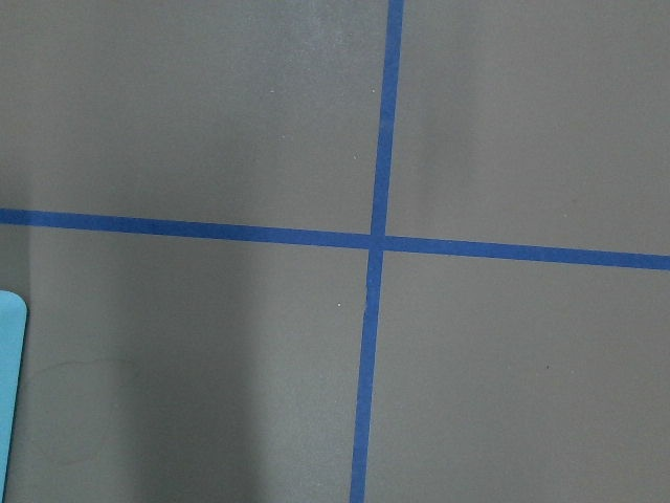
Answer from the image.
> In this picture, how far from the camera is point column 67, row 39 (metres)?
0.309 m
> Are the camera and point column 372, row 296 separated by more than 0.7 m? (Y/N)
N
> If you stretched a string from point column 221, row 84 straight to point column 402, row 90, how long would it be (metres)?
0.119 m
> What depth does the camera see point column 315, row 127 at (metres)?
0.320 m
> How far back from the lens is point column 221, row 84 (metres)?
0.316 m
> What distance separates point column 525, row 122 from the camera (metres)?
0.327 m
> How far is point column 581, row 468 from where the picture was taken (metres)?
0.343 m
